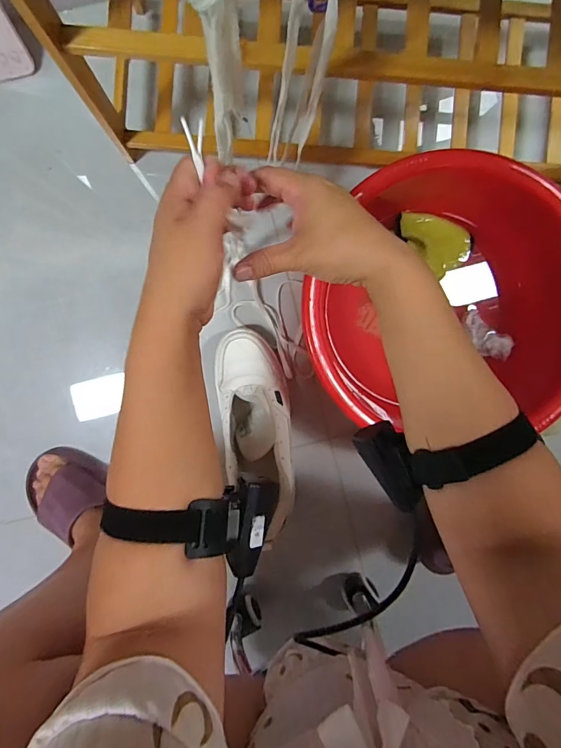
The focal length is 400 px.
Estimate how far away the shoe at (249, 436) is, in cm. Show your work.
Opposite edges: (241, 327), (267, 544)
True size parallel to the image plane ≈ 31.7 cm
Apparent size = √((267 - 241)² + (544 - 327)²) = 219 px
Distance from the camera = focal length × true size / apparent size = 400 × 31.7 / 219 = 57.9 cm
